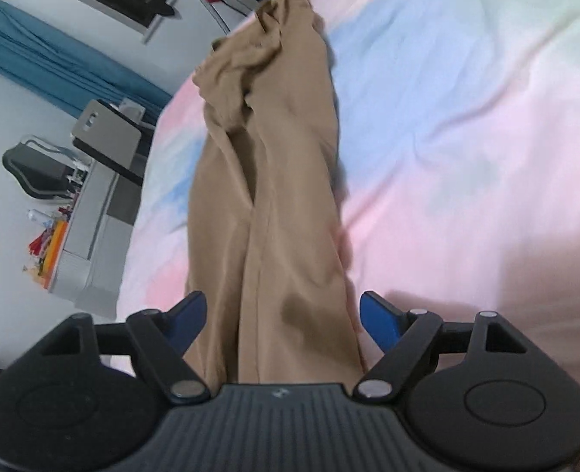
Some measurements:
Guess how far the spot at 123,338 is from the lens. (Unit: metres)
0.078 metres.

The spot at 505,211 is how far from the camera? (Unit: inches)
5.6 inches.

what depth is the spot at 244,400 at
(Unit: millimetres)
56 millimetres.

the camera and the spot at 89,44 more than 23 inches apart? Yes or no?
Yes.

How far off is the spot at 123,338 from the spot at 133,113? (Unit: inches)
76.1 inches.

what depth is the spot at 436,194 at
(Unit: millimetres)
178 millimetres.

